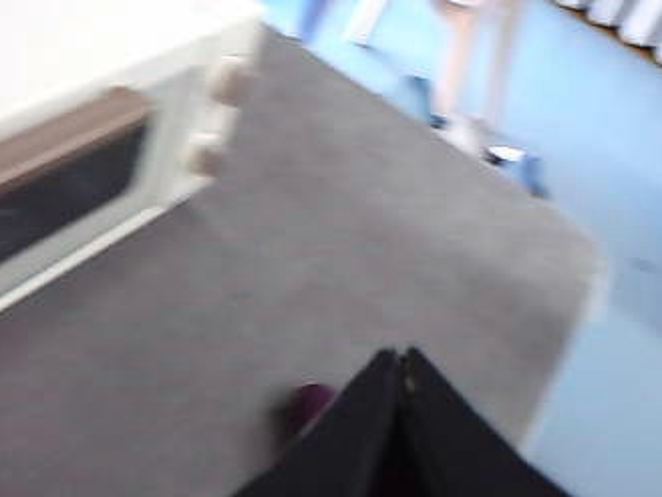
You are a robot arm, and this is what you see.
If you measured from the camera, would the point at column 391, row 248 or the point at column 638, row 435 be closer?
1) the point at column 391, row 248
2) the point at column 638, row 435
1
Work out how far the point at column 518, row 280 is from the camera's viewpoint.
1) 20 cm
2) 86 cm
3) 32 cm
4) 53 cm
2
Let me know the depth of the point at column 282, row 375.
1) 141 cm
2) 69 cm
2
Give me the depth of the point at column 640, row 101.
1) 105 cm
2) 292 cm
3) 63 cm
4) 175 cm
2
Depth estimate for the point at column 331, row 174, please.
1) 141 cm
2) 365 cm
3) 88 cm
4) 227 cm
3
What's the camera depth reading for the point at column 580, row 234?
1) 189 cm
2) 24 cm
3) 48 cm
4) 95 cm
4
